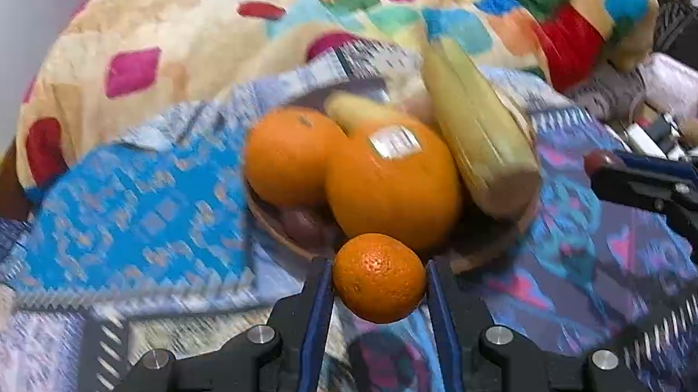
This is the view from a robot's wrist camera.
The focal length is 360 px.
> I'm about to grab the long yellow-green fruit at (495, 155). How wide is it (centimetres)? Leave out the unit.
3.4
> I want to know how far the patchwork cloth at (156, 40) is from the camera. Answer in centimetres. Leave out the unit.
43.9
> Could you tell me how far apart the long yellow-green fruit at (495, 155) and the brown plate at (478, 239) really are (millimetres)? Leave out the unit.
55
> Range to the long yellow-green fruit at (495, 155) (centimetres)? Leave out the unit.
14.6
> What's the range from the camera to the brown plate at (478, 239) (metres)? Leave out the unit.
0.182
